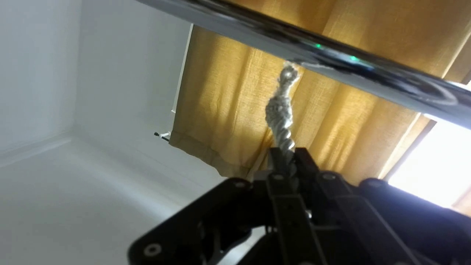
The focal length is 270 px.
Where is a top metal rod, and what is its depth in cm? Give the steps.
Location: (368, 62)
Endpoints: (302, 66), (314, 33)
Apparent size = √((314 − 302)² + (66 − 33)²) = 35 px
Physical size ≈ 2.4 cm
Distance from the camera = focal length × physical size ÷ apparent size = 270 × 2.4 ÷ 35 = 18.5 cm
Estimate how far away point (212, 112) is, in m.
1.172
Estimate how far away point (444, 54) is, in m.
0.756
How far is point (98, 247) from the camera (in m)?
1.180
